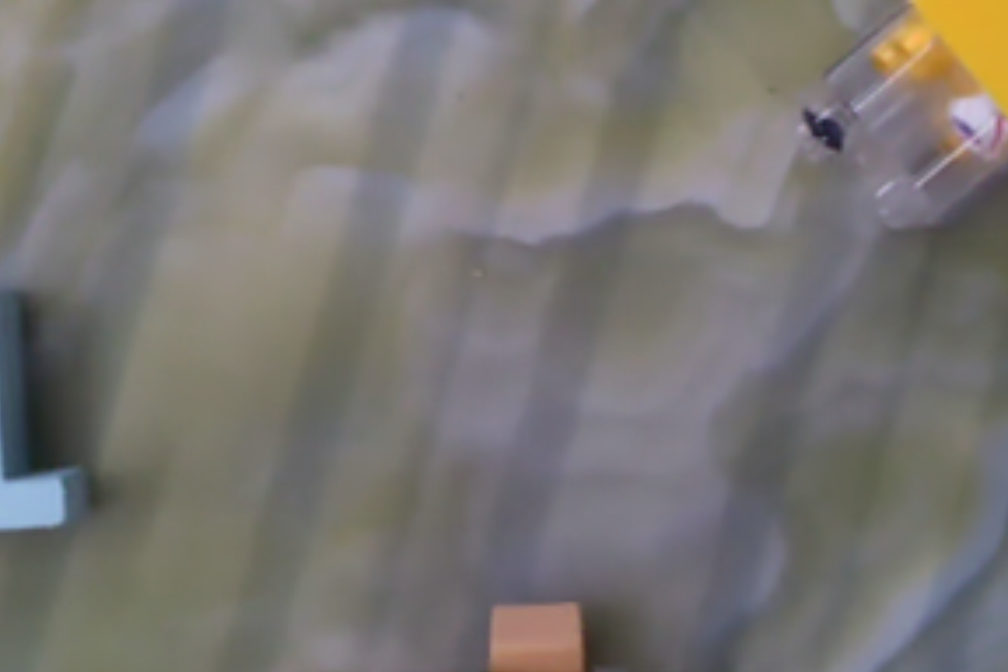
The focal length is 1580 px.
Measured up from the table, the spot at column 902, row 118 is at 27 mm.
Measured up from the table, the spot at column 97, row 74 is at 0 mm.
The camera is 284 mm above the table.
